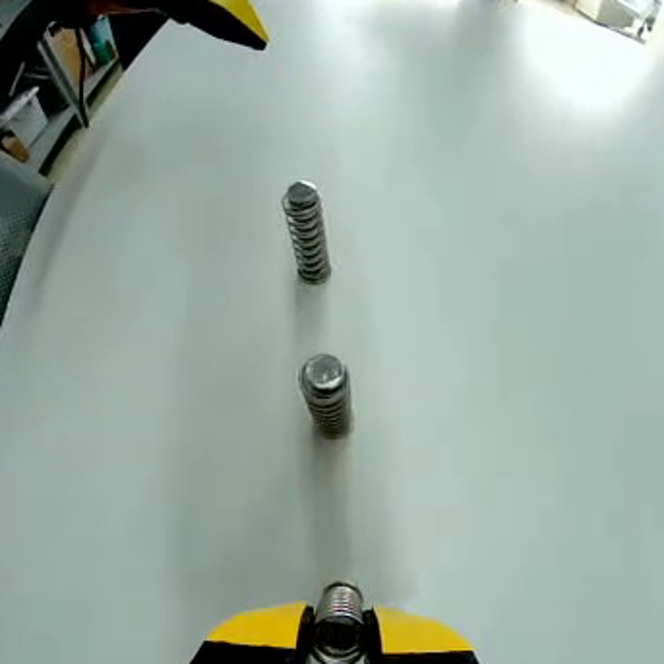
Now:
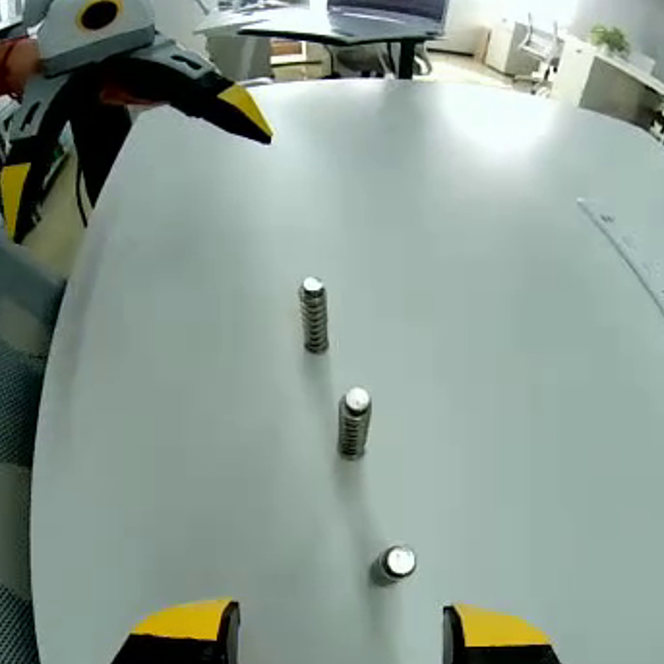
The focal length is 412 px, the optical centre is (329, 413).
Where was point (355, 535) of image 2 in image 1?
[318, 527]
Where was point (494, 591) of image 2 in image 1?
[482, 635]
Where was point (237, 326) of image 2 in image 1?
[225, 239]
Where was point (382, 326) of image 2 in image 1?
[409, 256]
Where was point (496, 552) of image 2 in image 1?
[497, 587]
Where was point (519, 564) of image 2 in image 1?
[523, 606]
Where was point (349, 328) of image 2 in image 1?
[365, 253]
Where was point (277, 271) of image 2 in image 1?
[289, 176]
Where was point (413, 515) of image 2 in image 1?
[400, 520]
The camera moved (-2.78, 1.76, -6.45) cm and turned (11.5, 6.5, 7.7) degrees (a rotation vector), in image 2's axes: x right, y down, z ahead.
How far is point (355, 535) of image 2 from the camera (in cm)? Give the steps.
In image 1: (318, 527)
Lens distortion: small
Corrected for the turn = (318, 527) rotated by (-11.5, -6.5, -7.7) degrees = (291, 628)
Shift in y = 628 - 535 = 93 px
Pixels from centre = 628 - 413 = 215 px
Depth = (focal length * move down - pixels from centre * move ahead) / shift = (412 * 1.76 - 215 * (-6.45)) / 93 = (725.12 - (-1386.75)) / 93 = 2111.87 / 93 = 22.7 cm
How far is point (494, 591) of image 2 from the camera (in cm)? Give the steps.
In image 1: (482, 635)
Lens distortion: too large to triangulate
Depth: about 20.3 cm
